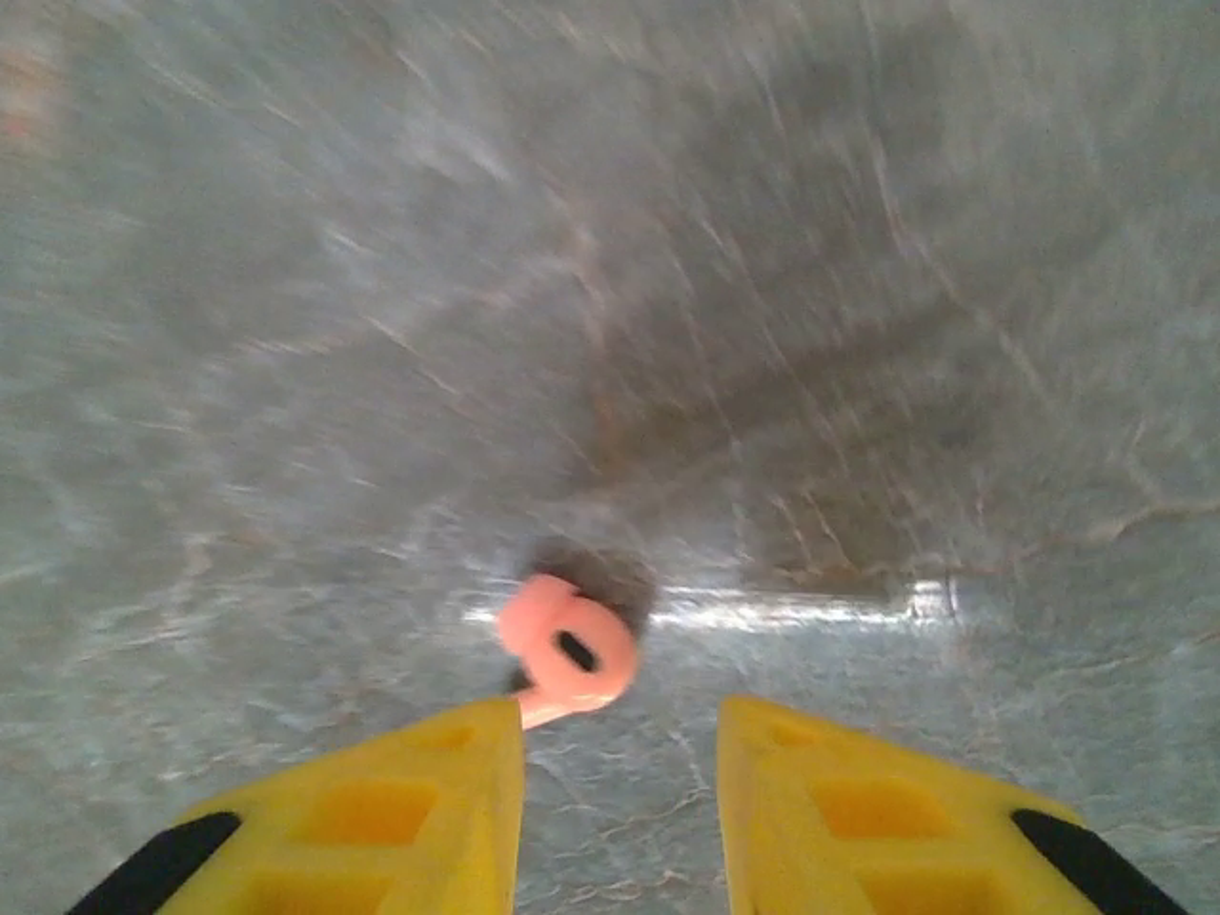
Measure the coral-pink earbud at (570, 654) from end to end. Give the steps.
Actual span ≈ 2.0 cm
Endpoints: (550, 576), (586, 711)
Apparent span = sqrt((586 - 550)^2 + (711 - 576)^2) = 140 px
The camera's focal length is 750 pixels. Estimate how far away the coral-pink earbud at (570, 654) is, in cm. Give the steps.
Distance from the camera = focal length * actual span / apparent span = 750 * 2.0 / 140 = 10.7 cm
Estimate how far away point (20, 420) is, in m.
0.129
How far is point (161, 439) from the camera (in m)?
0.124
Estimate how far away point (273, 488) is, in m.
0.122
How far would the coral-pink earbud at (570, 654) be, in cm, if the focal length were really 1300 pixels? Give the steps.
Distance from the camera = focal length * actual span / apparent span = 1300 * 2.0 / 140 = 18.6 cm
